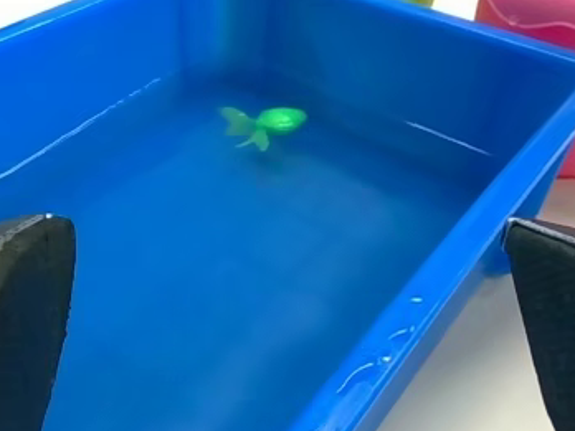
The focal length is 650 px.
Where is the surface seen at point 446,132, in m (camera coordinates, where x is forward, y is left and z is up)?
(0.294, -0.069, 0.036)

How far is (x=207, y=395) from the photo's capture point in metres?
0.199

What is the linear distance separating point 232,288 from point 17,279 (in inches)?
6.57

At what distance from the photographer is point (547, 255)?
9.1cm

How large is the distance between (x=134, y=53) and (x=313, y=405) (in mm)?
227

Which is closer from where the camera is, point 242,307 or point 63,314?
point 63,314

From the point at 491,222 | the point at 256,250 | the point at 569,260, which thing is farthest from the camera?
the point at 256,250

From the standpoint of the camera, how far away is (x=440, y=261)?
0.162m

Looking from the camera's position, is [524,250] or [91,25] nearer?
[524,250]

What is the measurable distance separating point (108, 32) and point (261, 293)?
140 millimetres

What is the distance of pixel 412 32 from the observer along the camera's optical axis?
28.9 centimetres

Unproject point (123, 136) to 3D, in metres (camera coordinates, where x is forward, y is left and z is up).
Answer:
(0.310, 0.080, 0.038)

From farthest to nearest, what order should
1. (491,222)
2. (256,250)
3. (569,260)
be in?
(256,250) → (491,222) → (569,260)

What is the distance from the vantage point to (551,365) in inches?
3.52

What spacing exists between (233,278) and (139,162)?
9.0cm

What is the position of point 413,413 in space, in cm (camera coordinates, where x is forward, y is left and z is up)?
(20.8, -4.0, -6.4)

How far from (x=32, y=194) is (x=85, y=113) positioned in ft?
0.151

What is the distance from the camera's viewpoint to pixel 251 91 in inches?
13.54

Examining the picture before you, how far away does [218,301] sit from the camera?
0.230 m

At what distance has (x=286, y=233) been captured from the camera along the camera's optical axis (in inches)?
10.41

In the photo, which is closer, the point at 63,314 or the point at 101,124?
the point at 63,314

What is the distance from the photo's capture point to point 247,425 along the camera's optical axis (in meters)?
0.191

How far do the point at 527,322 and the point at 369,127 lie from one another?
0.226 metres
